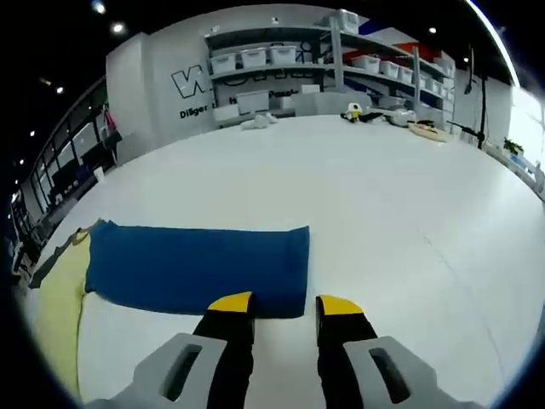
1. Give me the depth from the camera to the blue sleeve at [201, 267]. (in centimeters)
Approximately 15.0cm.
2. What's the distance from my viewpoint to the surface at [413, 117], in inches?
Approximately 24.7in.
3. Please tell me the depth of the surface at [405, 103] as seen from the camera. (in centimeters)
Approximately 207.2cm.
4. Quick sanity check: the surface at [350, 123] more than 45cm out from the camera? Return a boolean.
True
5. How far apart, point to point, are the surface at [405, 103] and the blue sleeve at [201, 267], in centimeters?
Approximately 344.3cm.
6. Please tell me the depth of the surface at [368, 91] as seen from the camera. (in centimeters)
Approximately 225.9cm.
